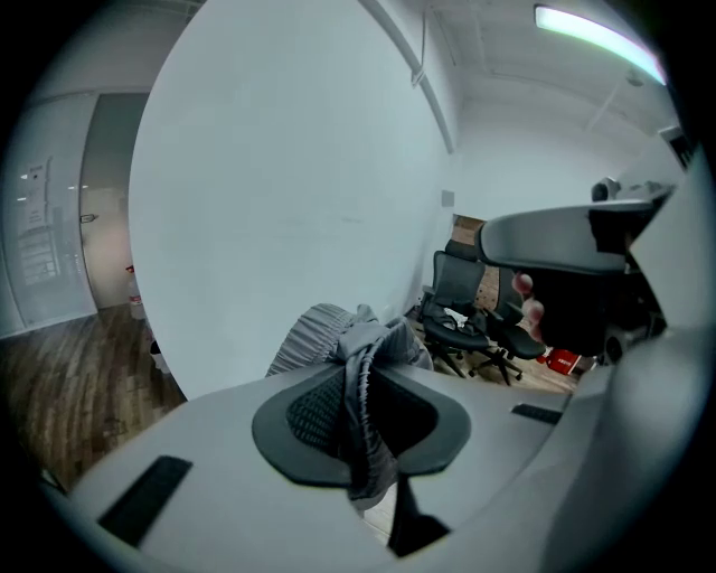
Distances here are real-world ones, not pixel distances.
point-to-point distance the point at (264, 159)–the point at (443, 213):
215.9 centimetres.
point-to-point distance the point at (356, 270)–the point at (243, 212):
57.1 centimetres.
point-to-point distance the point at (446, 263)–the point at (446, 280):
16.4 centimetres.
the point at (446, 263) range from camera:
149.4 centimetres.
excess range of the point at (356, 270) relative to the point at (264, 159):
50.0 centimetres.
